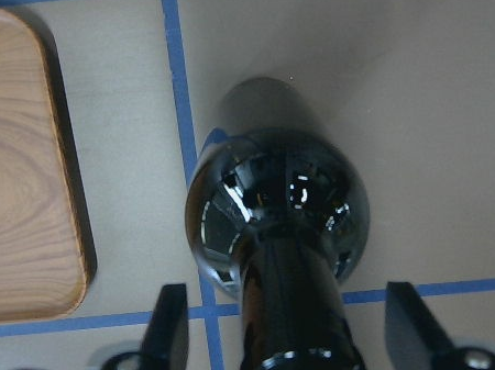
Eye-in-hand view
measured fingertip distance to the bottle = 1.1 inches
